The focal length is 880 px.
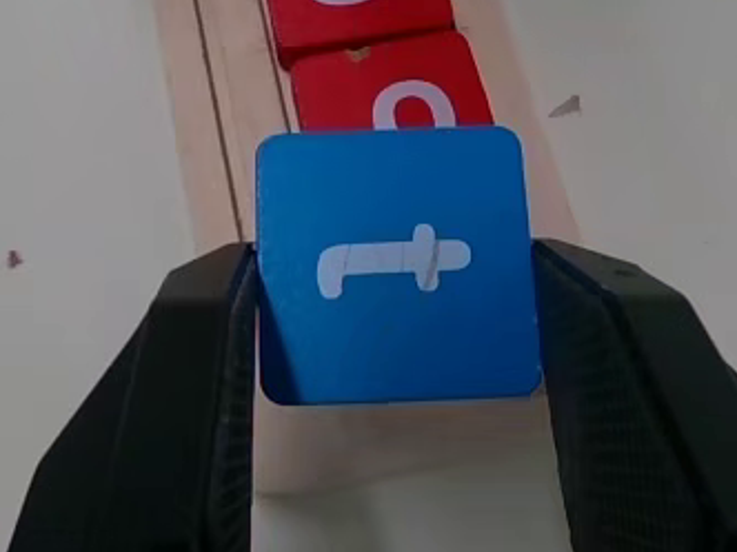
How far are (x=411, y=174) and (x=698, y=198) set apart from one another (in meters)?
0.067

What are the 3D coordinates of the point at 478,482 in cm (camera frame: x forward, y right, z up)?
(12.6, 1.5, -2.8)

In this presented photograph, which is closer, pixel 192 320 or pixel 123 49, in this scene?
pixel 192 320

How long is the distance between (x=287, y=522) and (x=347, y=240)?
0.160 ft

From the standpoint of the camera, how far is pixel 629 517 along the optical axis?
75mm

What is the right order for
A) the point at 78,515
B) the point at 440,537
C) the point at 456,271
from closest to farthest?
the point at 78,515 → the point at 456,271 → the point at 440,537

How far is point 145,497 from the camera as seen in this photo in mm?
63

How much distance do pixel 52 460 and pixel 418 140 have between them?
50 mm

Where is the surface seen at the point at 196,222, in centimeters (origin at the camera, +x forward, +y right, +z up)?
(13.0, -2.6, 0.8)

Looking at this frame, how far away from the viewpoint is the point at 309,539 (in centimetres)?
12.2

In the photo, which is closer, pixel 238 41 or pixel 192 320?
pixel 192 320

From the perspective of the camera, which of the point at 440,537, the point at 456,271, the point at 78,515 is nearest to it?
the point at 78,515

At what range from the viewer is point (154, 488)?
0.063m

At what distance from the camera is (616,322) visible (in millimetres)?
79

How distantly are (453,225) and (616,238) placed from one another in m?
0.053

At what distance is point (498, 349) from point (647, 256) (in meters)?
0.055

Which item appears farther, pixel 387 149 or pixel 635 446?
pixel 387 149

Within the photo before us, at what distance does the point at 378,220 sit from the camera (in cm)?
9.3

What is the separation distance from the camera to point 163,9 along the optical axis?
5.43 inches

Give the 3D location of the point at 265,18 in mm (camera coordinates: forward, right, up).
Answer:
(137, -17, 41)

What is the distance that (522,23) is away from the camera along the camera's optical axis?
145 mm

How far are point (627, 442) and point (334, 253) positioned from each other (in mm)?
34

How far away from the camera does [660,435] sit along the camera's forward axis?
0.224 ft
